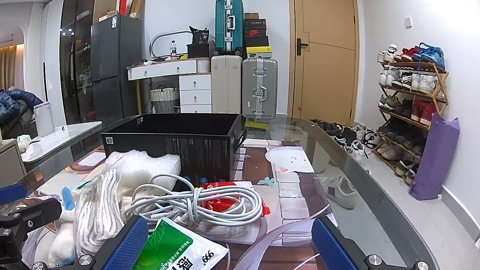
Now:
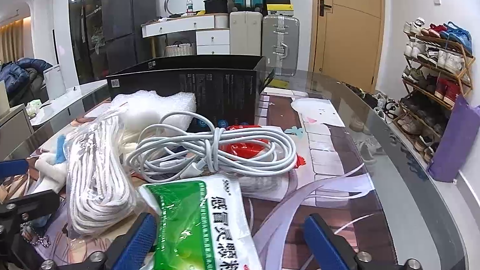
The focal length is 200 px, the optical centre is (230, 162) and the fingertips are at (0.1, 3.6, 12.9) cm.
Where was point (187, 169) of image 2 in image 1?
[173, 221]
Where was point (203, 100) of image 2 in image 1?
[186, 161]
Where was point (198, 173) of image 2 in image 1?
[182, 224]
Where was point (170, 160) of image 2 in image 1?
[159, 213]
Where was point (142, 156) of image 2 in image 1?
[136, 210]
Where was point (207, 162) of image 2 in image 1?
[189, 216]
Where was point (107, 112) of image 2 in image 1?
[104, 166]
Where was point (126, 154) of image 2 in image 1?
[123, 207]
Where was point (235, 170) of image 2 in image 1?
[211, 221]
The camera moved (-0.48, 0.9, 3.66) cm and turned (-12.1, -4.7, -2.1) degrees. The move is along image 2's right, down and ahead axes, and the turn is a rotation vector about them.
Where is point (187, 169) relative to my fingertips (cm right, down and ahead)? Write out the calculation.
Same point in image 1: (173, 221)
Lens distortion: small
Without the rotation = (173, 221) rotated by (12.1, 4.7, 2.1) degrees = (191, 175)
Shift in y = 175 - 169 = 6 px, too small to triangulate
Estimated depth: about 13.7 cm
Right of the camera = (x - centre x) * depth / focal length = (187 - 230) * 13.7 / 200 = -2.9 cm
Down from the camera = (y - centre y) * depth / focal length = (169 - 162) * 13.7 / 200 = 0.5 cm
From the fingertips = (right, down, depth) - fingertips = (-2.9, 0.5, 13.7) - (0.1, 3.6, 12.9) = (-3.0, -3.1, 0.8) cm
Between the fingers? no
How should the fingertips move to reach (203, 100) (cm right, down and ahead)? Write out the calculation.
Same point in image 1: (186, 161)
Lens distortion: too large to triangulate
Estimated depth: about 18.1 cm
Right of the camera: about -2.6 cm
Down from the camera: about -5.8 cm
From the fingertips = (right, down, depth) - fingertips = (-2.6, -5.8, 18.1) - (0.1, 3.6, 12.9) = (-2.7, -9.4, 5.2) cm
Between the fingers? no
